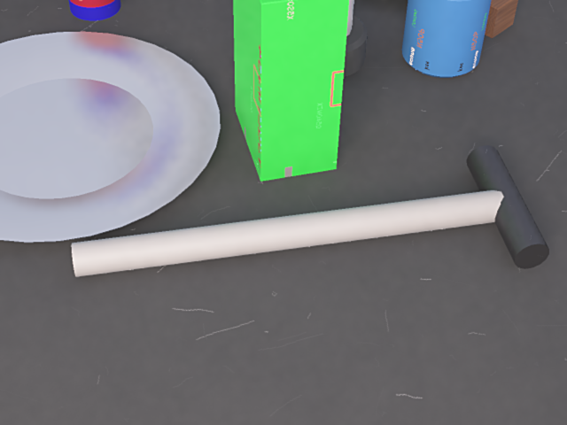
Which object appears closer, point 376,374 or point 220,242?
point 376,374

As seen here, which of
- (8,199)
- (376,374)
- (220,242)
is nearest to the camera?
(376,374)

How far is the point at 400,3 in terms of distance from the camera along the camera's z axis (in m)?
0.979

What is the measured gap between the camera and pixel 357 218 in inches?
28.74

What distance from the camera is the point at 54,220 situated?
740 mm

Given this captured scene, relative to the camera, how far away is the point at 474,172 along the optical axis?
30.78 inches

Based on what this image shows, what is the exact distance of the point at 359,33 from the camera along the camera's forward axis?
34.65 inches

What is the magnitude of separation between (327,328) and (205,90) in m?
0.266

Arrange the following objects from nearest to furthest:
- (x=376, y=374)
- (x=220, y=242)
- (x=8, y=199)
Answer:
1. (x=376, y=374)
2. (x=220, y=242)
3. (x=8, y=199)

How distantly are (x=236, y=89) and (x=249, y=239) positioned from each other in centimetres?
17.0

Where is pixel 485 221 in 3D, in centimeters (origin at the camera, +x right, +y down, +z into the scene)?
(15.5, 0.7, 75.1)

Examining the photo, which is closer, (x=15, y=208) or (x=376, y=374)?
(x=376, y=374)

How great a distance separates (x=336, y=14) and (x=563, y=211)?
0.800 ft

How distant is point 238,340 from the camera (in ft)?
2.226

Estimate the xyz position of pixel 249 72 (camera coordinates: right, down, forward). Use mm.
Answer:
(-26, -109, 759)

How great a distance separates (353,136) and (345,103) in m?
0.045

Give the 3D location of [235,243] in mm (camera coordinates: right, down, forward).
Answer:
(-35, 22, 716)

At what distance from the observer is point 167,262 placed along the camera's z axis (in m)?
0.714

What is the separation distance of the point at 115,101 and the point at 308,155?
0.187 m

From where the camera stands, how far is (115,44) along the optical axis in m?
0.897

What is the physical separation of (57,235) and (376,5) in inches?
16.65

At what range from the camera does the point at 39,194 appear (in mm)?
771
